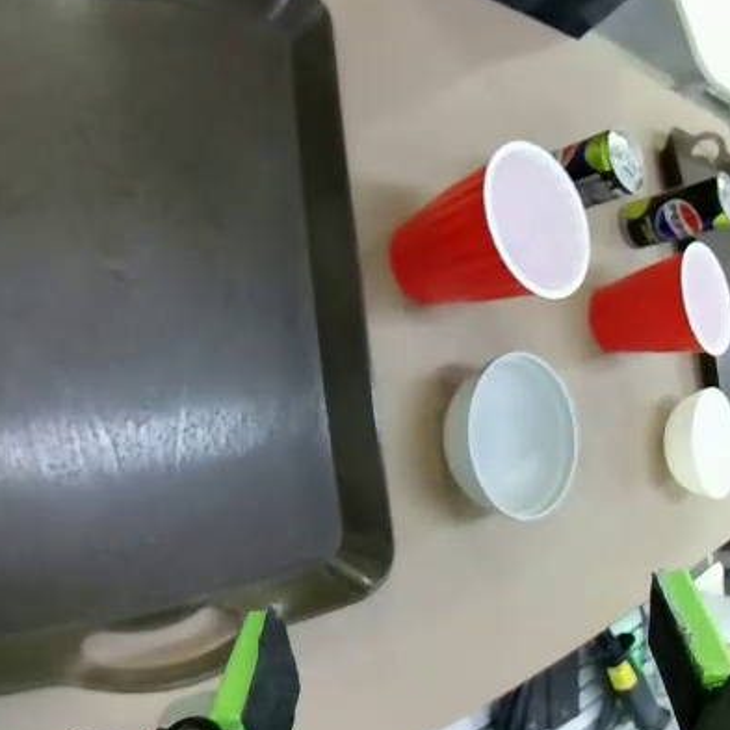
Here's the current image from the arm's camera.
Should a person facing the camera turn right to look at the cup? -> no
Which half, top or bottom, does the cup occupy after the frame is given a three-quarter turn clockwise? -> top
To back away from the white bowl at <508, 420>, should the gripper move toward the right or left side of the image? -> left
